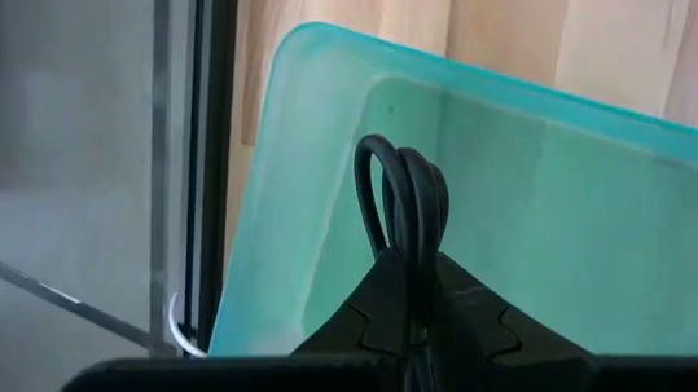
Operator: How long would a straight line from point <506, 12> to point <31, 179> be, in mm? A rough figure will do.
Robot: 2064 mm
Operator: Which of the two, point <31, 179> or point <312, 348>, is further from the camera?
Robot: Point <31, 179>
Operator: Between point <206, 78> and point <479, 277>, how far is it, in mm? A rough figure will do.
Robot: 174 mm
Operator: Determine whether point <529, 327> is positioned at a distance of less than 30 mm from the camera.
Robot: No
Operator: Judge whether point <506, 12> lies more than 100 mm away from the camera.
Robot: Yes
Operator: Does the gap between the lens and point <206, 78> exceed 100 mm?
Robot: Yes
Operator: Need depth of point <479, 277> from the camera. (in mm) A rough figure will do.
Robot: 178 mm
Operator: Depth to point <500, 216>, please. (in mm) A rough figure will do.
Robot: 171 mm
